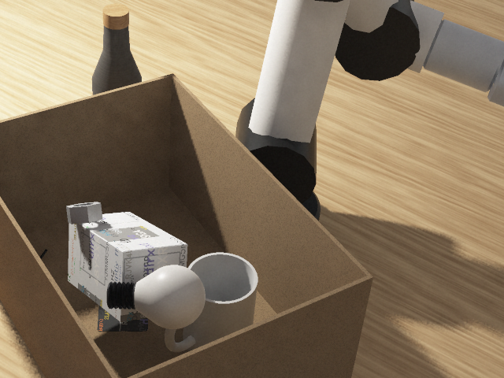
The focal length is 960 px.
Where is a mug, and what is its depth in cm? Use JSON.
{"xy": [220, 286], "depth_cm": 103.0}
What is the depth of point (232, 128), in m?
1.332
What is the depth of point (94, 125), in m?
1.094
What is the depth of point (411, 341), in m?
1.052
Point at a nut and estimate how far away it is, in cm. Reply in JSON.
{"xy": [84, 213], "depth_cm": 95.5}
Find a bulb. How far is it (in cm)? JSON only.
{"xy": [161, 296], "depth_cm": 85.7}
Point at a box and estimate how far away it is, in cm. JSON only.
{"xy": [119, 256], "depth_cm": 90.0}
